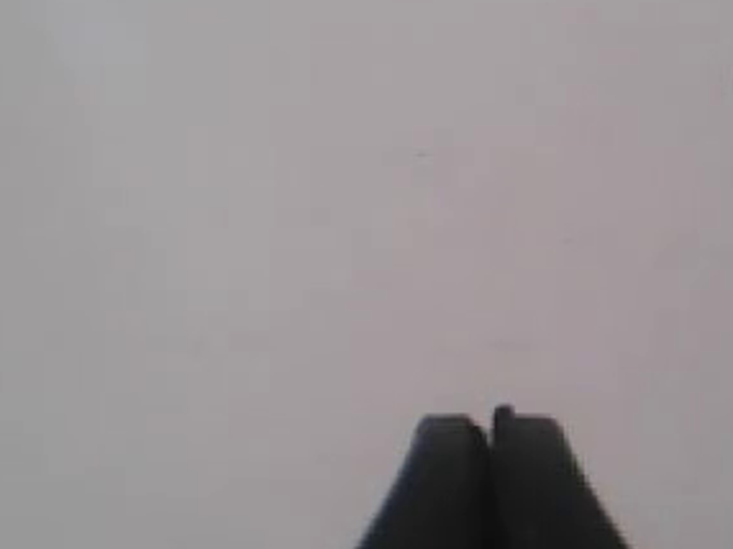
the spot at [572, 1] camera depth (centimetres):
35.6
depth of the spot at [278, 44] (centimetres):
36.1
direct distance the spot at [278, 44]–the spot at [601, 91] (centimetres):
9.5
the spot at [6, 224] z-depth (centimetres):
32.6
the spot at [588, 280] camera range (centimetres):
28.6
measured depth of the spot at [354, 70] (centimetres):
34.9
